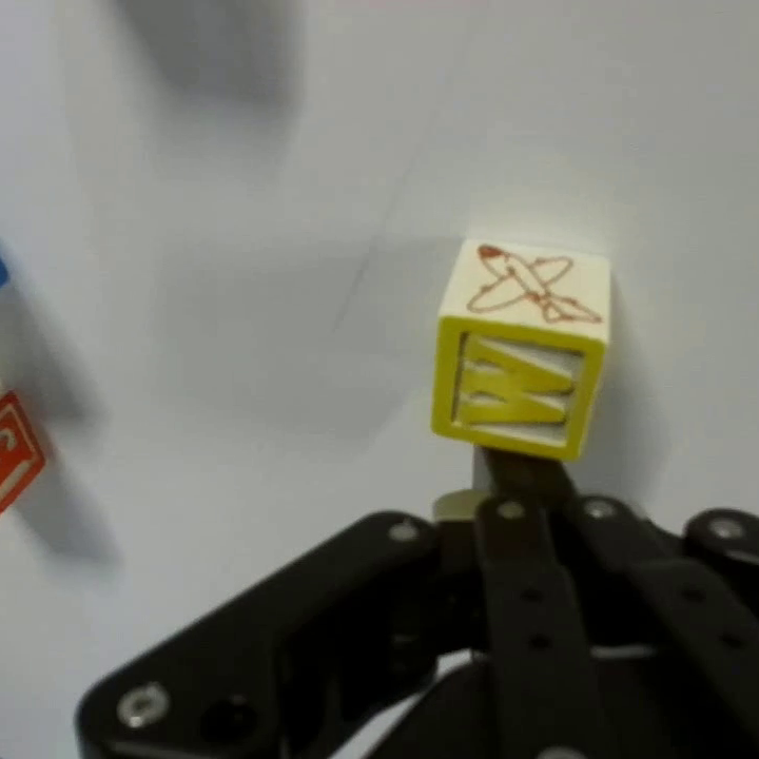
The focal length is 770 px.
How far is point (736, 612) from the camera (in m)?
0.094
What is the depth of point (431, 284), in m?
0.177
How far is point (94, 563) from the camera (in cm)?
28.5
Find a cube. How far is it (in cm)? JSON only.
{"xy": [521, 346], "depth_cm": 14.5}
